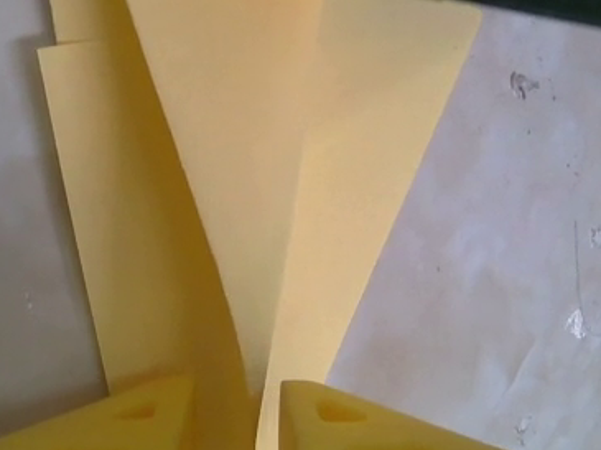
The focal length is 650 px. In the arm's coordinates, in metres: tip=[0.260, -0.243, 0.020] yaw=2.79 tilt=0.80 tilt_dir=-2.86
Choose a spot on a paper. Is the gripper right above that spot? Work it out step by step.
Paper: pixel (214, 187)
Where the gripper would land: (222, 402)
Gap right in the picture ≈ -0.001 m
Gap up in the picture ≈ 0.033 m
Picture right, in the arm's axes = (cos(yaw), sin(yaw)) = (cos(2.79), sin(2.79)) = (-0.939, 0.344)
Picture up, in the arm's axes = (-sin(yaw), cos(yaw)) = (-0.344, -0.939)
Move = gap right × picture right + gap up × picture up = -0.001 × (-0.939, 0.344) + 0.033 × (-0.344, -0.939) = (-0.010, -0.031) m
Goal = tip + move = (0.260, -0.243) + (-0.010, -0.031) = (0.250, -0.274) m
Distance to move = √((-0.010)² + (-0.031)²) = 0.033 m
Lined up (within 0.02 m)? 0.033 ≥ 0.02, so no
